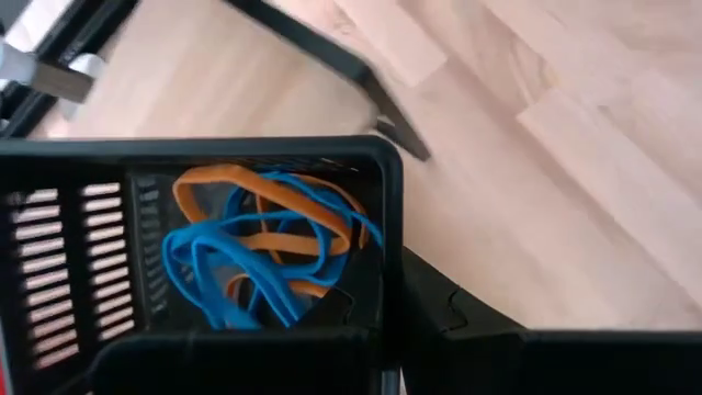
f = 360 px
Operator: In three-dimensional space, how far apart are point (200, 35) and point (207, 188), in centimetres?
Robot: 12.8 centimetres
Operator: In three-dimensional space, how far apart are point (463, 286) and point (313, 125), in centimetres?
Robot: 18.9 centimetres
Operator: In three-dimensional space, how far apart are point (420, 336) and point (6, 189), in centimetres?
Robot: 16.9 centimetres
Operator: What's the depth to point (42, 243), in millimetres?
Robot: 151 millimetres.
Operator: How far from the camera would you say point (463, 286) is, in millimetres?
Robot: That's 293 millimetres.
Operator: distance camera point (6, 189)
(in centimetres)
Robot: The camera is 13.9 centimetres from point (6, 189).
